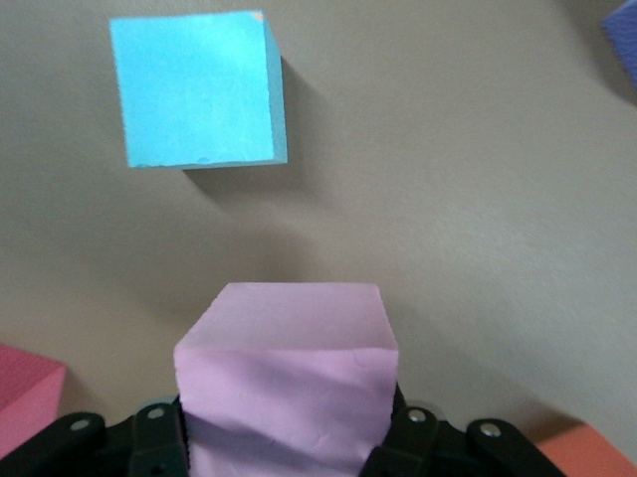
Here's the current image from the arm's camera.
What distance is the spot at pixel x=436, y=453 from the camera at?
10.0 cm
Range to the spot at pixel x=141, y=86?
15.4 cm
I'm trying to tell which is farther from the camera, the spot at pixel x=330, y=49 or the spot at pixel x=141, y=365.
the spot at pixel x=141, y=365
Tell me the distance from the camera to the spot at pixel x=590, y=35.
20.5 cm
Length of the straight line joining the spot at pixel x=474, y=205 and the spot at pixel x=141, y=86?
17.9 cm
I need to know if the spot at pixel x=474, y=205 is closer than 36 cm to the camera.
yes
